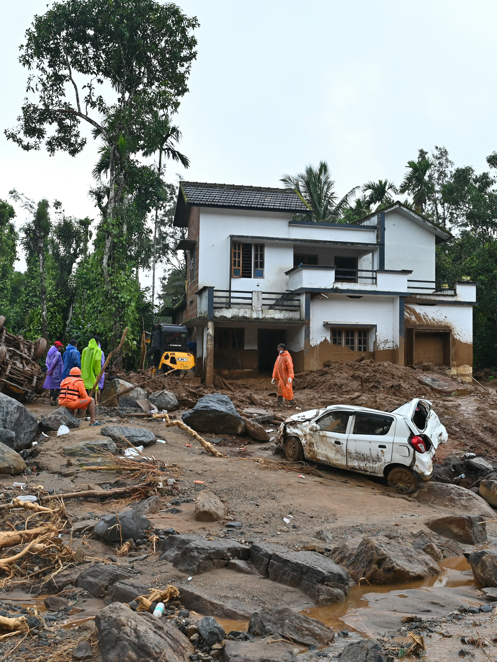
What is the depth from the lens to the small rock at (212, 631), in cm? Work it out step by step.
Edges: (204, 616), (217, 643)
Physical size across the line of sight ≈ 23.0 cm
Apparent size = √((217 − 204)² + (643 − 616)²) = 30 px
Focal length ≈ 630 px
Distance from the camera = focal length × physical size / apparent size = 630 × 23.0 / 30 = 483.0 cm
